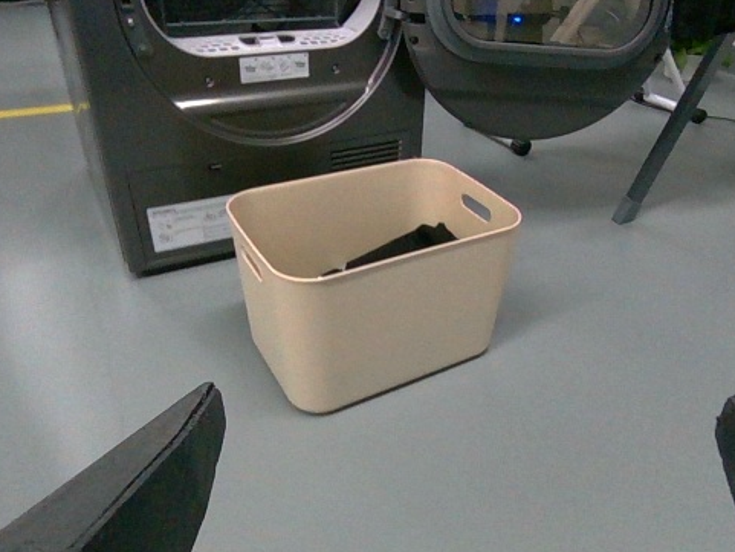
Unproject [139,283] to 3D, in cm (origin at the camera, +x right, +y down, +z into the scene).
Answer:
(-41.4, 1.5, 114.3)

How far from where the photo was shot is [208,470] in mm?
97

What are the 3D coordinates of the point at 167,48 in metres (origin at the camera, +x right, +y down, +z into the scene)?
(-0.312, -0.357, 0.989)

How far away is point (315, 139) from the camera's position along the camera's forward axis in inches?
44.55

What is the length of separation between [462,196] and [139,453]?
957 mm

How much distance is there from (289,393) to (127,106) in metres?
0.528

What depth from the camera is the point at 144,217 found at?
1.086 meters

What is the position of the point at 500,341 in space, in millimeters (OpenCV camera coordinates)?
(222, 110, 1001)

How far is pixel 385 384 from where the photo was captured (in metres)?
0.874

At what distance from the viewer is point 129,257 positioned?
111.0 cm

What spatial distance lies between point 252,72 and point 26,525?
1.058 metres

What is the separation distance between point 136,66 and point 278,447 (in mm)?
621

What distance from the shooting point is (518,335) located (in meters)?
1.014

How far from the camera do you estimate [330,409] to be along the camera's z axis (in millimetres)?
852

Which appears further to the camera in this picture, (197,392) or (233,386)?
(233,386)

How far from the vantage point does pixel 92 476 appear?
0.076 m

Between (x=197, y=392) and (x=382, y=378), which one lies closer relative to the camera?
(x=197, y=392)

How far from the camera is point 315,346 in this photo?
2.601 feet

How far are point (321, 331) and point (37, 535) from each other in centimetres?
71.2
